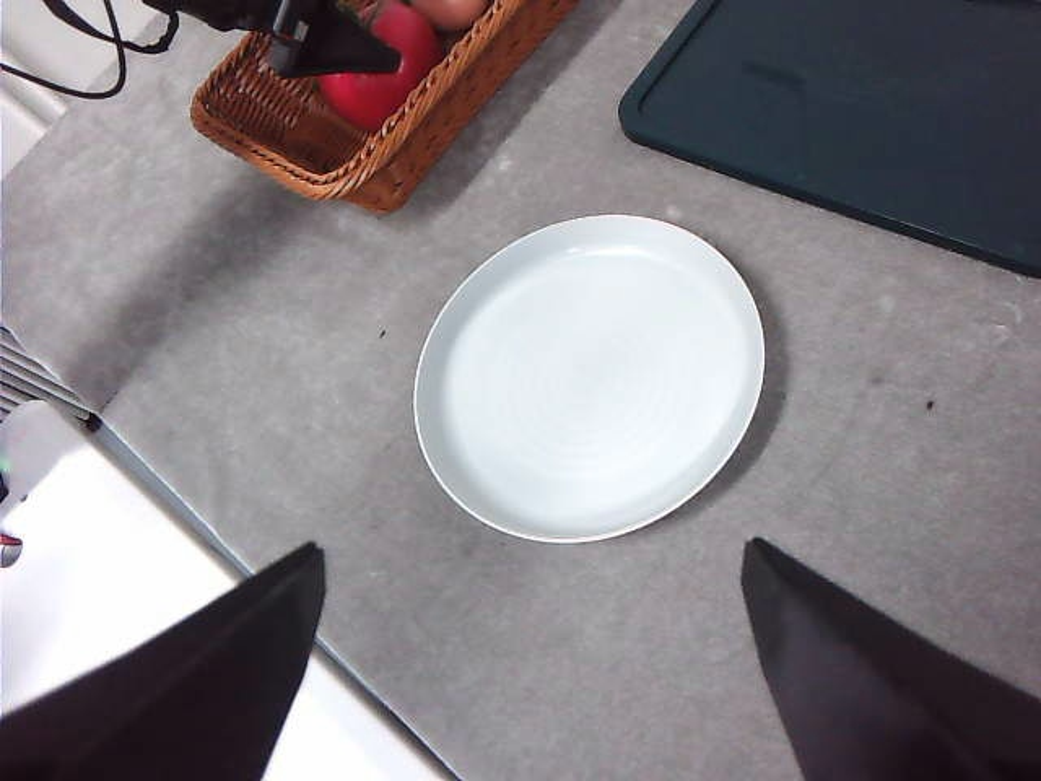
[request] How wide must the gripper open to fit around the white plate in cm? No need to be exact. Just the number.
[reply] 18
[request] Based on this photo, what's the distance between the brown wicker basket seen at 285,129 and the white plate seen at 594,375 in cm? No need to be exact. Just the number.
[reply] 34
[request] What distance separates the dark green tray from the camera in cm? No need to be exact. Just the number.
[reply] 39
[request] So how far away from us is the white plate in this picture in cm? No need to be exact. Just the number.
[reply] 39
